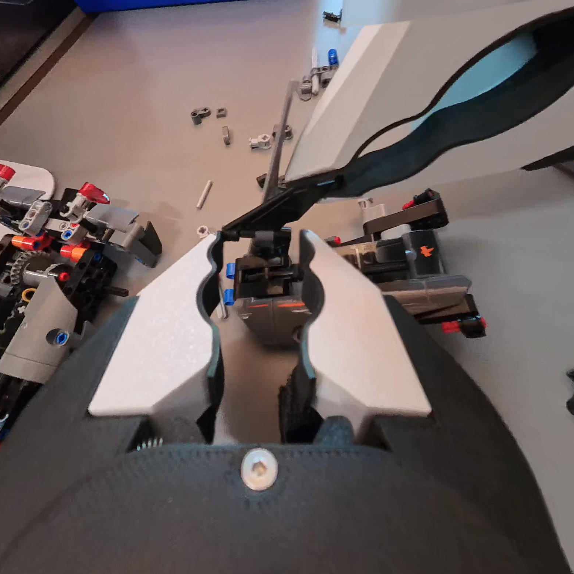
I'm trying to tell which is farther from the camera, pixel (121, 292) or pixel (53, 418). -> Pixel (121, 292)
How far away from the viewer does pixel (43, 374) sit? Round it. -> About 5 inches
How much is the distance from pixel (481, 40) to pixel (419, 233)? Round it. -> About 3 inches
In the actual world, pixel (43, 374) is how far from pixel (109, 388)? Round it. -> About 4 inches
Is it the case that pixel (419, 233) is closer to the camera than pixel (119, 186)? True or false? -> True
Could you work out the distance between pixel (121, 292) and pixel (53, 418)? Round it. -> About 5 inches
